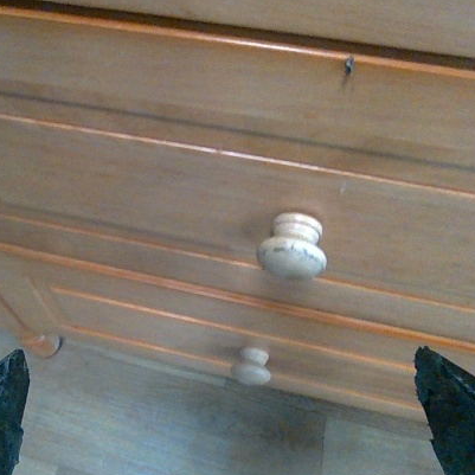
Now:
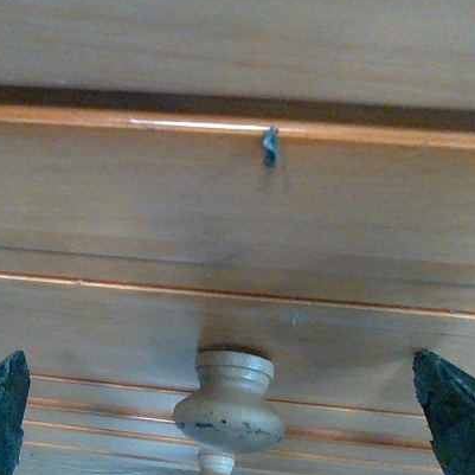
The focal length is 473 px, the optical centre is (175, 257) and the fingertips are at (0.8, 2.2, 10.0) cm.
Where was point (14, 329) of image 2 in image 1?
[159, 190]
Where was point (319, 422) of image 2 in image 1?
[344, 302]
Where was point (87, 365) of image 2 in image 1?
[193, 231]
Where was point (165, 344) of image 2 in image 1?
[254, 208]
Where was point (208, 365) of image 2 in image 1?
[282, 222]
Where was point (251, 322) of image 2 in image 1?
[314, 190]
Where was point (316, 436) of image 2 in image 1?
[340, 322]
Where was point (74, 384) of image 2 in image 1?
[173, 250]
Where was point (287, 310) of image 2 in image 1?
[338, 181]
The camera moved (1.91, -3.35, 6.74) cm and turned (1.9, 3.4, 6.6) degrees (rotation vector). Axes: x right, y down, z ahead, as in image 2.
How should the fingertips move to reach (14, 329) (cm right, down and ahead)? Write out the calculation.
Match in image 1: (159, 190)
Lens distortion: small
With the camera's turn undone = (159, 190) rotated by (-1.9, -3.4, -6.6) degrees = (124, 210)
Disparity in y = 210 - 329 = -119 px
Pixels from centre = 210 - 257 = -47 px
Depth = (focal length × move down - pixels from centre × move ahead) / disparity = (473 × (-3.35) - (-47) × 6.74) / (-119) = (-1584.55 - (-316.78)) / (-119) = -1267.77 / (-119) = 10.7 cm
Right of the camera = (x - centre x) × depth / focal length = (14 - 175) × 10.7 / 473 = -3.6 cm
Down from the camera = (y - centre y) × depth / focal length = (329 - 257) × 10.7 / 473 = 1.6 cm
Offset = (right, down, depth) - fingertips = (-3.6, 1.6, 10.7) - (0.8, 2.2, 10.0) = (-4.4, -0.6, 0.7) cm
Between the fingers? maybe
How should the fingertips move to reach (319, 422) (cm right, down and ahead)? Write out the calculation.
Match in image 1: (344, 302)
Lens distortion: small
With the camera's turn undone = (344, 302) rotated by (-1.9, -3.4, -6.6) degrees = (318, 299)
Disparity in y = 299 - 422 = -123 px
Pixels from centre = 299 - 257 = 42 px
Depth = (focal length × move down - pixels from centre × move ahead) / disparity = (473 × (-3.35) - 42 × 6.74) / (-123) = (-1584.55 - 283.08) / (-123) = -1867.63 / (-123) = 15.2 cm
Right of the camera = (x - centre x) × depth / focal length = (319 - 175) × 15.2 / 473 = 4.6 cm
Down from the camera = (y - centre y) × depth / focal length = (422 - 257) × 15.2 / 473 = 5.3 cm
Offset = (right, down, depth) - fingertips = (4.6, 5.3, 15.2) - (0.8, 2.2, 10.0) = (3.8, 3.1, 5.2) cm
Between the fingers? no
